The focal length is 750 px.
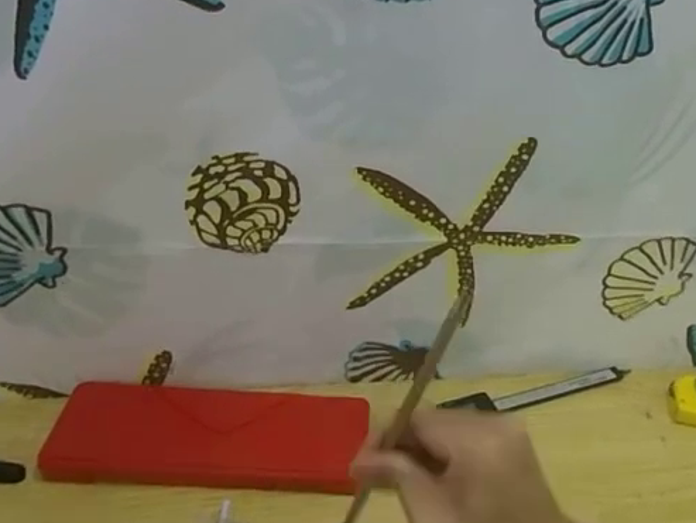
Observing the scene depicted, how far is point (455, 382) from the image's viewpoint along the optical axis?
2.393ft

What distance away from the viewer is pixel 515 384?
2.394ft

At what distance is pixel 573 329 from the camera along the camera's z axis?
0.700 m

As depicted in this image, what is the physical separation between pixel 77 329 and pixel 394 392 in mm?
275

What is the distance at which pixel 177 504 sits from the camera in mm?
606

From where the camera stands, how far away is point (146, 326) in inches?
25.58

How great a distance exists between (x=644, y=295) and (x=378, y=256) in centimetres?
26.3

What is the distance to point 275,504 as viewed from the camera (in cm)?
60.5

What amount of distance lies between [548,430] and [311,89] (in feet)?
1.342

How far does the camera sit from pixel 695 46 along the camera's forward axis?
509 mm

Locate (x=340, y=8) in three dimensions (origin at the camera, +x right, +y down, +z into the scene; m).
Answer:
(-0.005, -0.180, 0.467)

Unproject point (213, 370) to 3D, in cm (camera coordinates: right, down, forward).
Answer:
(-11.4, 10.2, 69.5)

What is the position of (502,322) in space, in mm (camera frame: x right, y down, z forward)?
(140, 61, 680)

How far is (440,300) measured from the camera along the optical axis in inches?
26.00

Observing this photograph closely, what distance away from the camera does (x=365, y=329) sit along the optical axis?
682mm
